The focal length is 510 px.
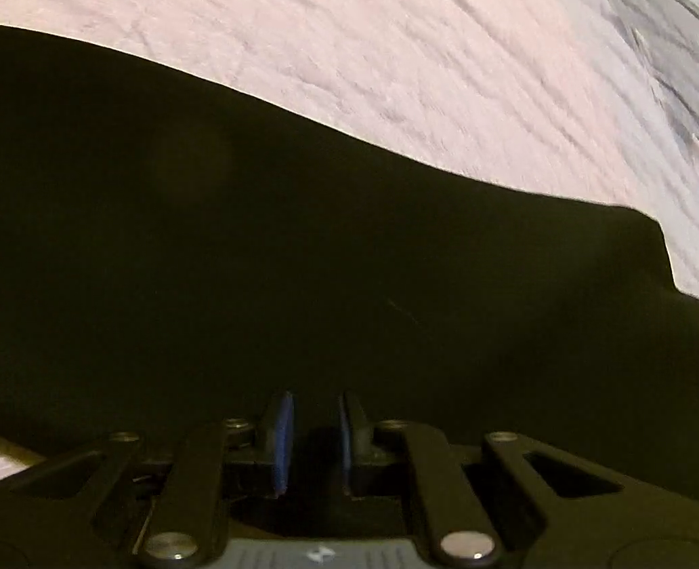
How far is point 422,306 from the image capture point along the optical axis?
23.6 cm

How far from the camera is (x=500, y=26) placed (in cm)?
49.9

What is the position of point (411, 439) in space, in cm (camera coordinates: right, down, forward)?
(1.2, 3.0, 9.6)

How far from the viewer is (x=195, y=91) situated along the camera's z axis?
22.6cm

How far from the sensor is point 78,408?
0.479 feet

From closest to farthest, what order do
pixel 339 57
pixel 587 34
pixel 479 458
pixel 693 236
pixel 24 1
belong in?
pixel 479 458 < pixel 24 1 < pixel 339 57 < pixel 693 236 < pixel 587 34

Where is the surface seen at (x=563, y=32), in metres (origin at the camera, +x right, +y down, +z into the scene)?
(0.306, -0.352, 0.605)

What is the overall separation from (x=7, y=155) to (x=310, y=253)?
0.139 meters

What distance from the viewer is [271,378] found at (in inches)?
7.27

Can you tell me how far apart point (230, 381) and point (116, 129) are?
0.121 m

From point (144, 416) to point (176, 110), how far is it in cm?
14.0

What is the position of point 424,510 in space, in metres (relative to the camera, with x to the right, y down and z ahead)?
(0.011, 0.033, 0.069)

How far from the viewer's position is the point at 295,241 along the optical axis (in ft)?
0.721

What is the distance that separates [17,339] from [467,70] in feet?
1.337

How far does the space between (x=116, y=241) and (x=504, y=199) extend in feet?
0.738

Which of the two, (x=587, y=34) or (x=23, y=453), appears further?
(x=587, y=34)

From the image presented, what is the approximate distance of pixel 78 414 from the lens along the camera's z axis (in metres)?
0.145

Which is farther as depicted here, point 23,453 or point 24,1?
point 24,1

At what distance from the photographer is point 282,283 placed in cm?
20.8

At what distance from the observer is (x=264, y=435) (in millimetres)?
103

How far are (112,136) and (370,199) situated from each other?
127 mm

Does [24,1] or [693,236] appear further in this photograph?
[693,236]

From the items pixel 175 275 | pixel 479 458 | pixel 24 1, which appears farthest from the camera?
pixel 24 1
